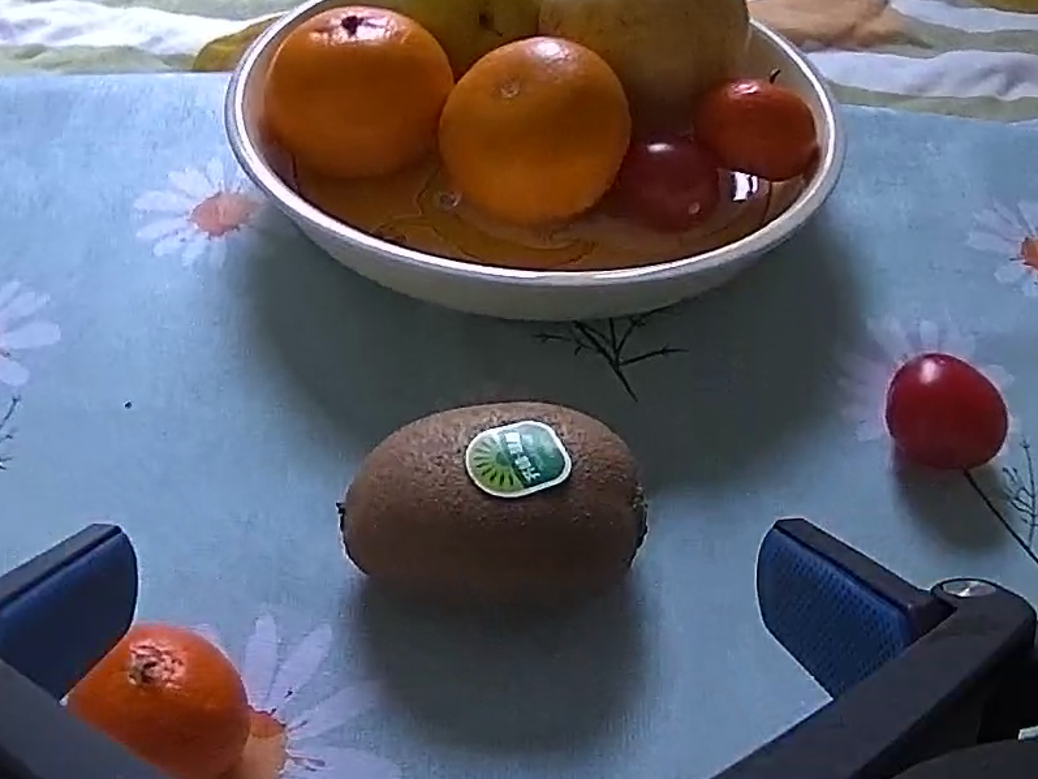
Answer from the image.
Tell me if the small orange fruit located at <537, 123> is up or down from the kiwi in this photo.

up

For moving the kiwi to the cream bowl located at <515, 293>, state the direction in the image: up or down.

up

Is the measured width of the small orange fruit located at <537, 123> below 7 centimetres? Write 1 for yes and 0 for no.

1

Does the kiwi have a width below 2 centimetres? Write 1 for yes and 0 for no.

0

